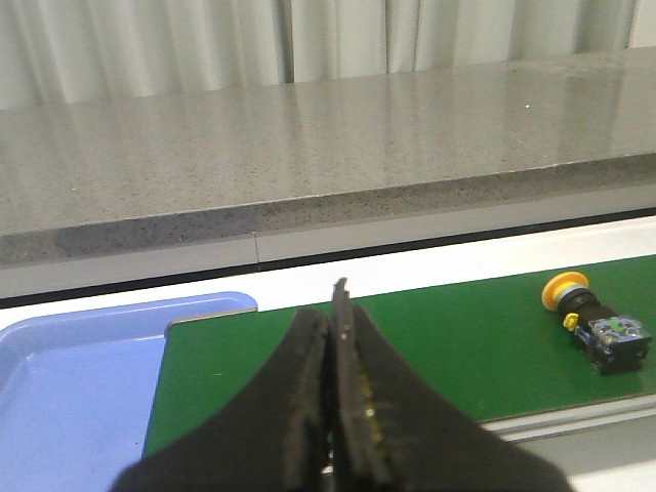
Need depth of the spot at (256, 42) from the camera. Use centimeters.
=> 113 centimeters
What is the distance between the camera and the spot at (541, 33) in centimeters?
=> 124 centimeters
Find a light blue plastic tray and give the pixel. Write "N/A" for anything that's not in the picture.
=> (73, 380)
